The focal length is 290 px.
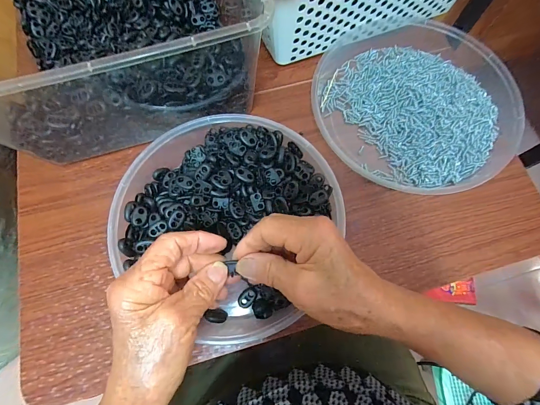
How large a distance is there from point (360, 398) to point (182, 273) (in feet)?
0.735

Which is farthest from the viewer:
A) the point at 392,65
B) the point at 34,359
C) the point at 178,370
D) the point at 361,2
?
the point at 392,65

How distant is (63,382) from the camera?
275mm

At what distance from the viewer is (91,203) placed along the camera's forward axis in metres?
0.331

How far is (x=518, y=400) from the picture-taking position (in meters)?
0.204

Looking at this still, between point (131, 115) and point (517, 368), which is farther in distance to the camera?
point (131, 115)

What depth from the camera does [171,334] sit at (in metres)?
0.175

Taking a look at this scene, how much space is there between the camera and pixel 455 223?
32.7 centimetres

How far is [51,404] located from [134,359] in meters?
0.186

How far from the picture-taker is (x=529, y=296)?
0.848m

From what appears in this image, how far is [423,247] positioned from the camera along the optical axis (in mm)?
316

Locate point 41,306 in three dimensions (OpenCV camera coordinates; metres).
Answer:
(-0.234, 0.106, 0.295)

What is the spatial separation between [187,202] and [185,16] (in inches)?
10.27

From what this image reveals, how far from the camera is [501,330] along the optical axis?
211 millimetres

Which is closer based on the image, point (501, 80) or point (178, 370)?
point (178, 370)

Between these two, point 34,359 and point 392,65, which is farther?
point 392,65

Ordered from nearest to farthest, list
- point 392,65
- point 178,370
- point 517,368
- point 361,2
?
point 178,370
point 517,368
point 361,2
point 392,65

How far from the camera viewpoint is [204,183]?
29.5cm

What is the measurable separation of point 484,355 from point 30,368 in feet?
1.283

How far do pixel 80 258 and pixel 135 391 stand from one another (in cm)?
19.6

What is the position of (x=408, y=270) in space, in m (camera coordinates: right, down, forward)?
(0.147, 0.072, 0.306)

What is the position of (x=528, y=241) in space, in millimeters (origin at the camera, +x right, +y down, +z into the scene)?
(283, 43, 315)

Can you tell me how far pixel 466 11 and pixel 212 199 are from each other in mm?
746
